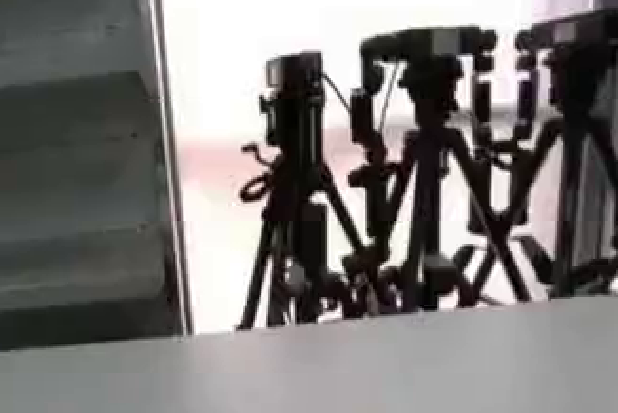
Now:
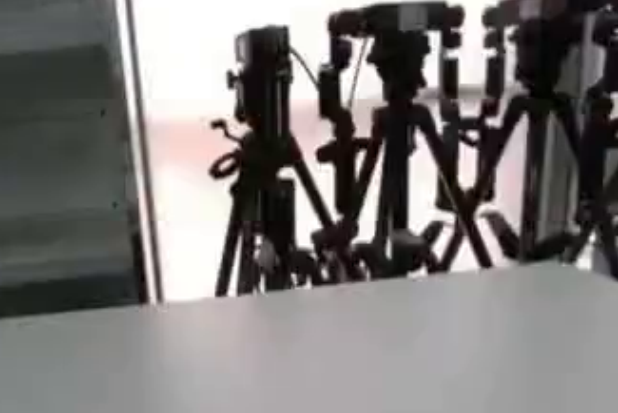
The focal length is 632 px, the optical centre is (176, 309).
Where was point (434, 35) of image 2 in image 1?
[467, 59]
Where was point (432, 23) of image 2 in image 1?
[465, 48]
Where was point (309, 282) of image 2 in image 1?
[339, 307]
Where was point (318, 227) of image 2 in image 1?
[349, 251]
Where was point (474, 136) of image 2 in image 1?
[507, 159]
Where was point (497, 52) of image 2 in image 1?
[530, 75]
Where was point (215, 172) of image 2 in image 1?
[245, 195]
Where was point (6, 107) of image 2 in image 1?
[39, 131]
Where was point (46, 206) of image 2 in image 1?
[77, 228]
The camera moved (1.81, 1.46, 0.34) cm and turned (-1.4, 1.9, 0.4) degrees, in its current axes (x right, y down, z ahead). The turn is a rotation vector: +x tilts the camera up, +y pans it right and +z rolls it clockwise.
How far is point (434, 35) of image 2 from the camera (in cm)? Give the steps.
Match in image 1: (467, 59)
Lens distortion: small
Corrected for the turn = (467, 59) rotated by (1.4, -1.9, -0.4) degrees = (443, 43)
Shift in x = 443 - 434 = 9 px, too small to triangulate
Depth by eye ≈ 121.3 cm
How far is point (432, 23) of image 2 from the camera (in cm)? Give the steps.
Match in image 1: (465, 48)
Lens distortion: small
Corrected for the turn = (465, 48) rotated by (1.4, -1.9, -0.4) degrees = (441, 32)
Shift in x = 441 - 432 = 9 px, too small to triangulate
Depth by eye ≈ 112.2 cm
